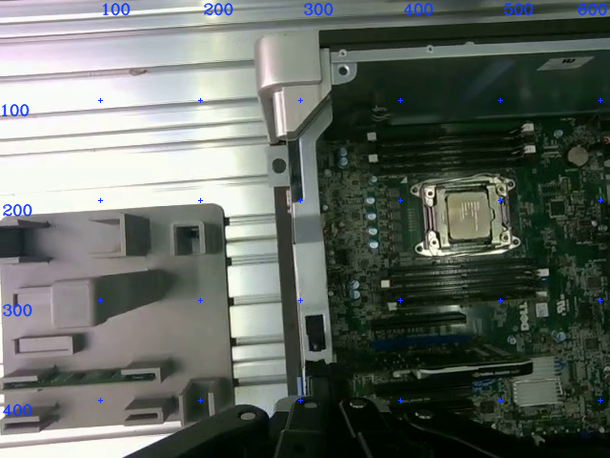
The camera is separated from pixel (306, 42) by 210 millimeters.
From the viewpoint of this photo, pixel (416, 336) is 355 millimeters away.
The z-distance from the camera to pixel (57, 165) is 374 millimeters.
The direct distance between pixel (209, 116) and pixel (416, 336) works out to 295 millimeters.
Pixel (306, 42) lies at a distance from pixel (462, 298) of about 269 millimeters.
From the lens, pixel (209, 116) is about 379 millimeters away.
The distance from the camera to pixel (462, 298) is 357 millimeters.
